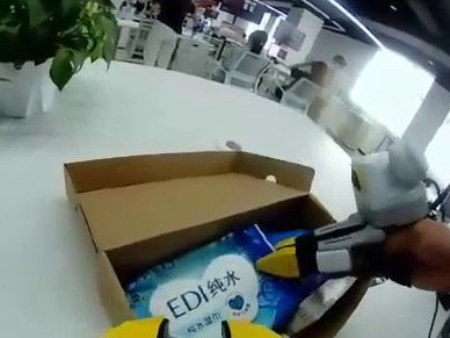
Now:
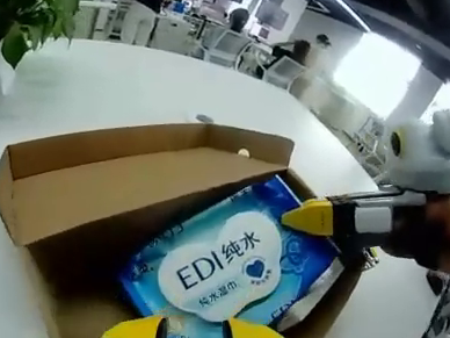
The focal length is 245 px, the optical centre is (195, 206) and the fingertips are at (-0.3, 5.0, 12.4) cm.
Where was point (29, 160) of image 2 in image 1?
[81, 178]
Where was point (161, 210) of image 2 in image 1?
[194, 235]
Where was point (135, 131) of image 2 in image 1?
[174, 157]
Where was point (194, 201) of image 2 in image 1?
[222, 227]
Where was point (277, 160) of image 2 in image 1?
[300, 186]
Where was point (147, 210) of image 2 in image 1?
[184, 233]
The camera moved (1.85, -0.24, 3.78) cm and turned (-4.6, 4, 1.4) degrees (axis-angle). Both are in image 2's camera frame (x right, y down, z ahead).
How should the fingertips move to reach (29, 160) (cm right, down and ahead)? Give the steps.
Same point in image 1: (81, 178)
Lens distortion: too large to triangulate
Depth ≈ 22.1 cm
Right of the camera ≈ -18.3 cm
Down from the camera ≈ -5.0 cm
Offset = (right, down, depth) − fingertips = (-18.3, -5.0, 22.1) − (-0.3, 5.0, 12.4) = (-18.0, -10.0, 9.7) cm
Between the fingers? no
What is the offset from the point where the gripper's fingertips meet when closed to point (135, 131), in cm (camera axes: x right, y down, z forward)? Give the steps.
Same point in image 1: (174, 157)
Lens distortion: too large to triangulate
Depth ≈ 29.4 cm
Right of the camera ≈ -7.7 cm
Down from the camera ≈ -9.5 cm
Offset = (right, down, depth) − fingertips = (-7.7, -9.5, 29.4) − (-0.3, 5.0, 12.4) = (-7.4, -14.5, 17.0) cm
Between the fingers? no
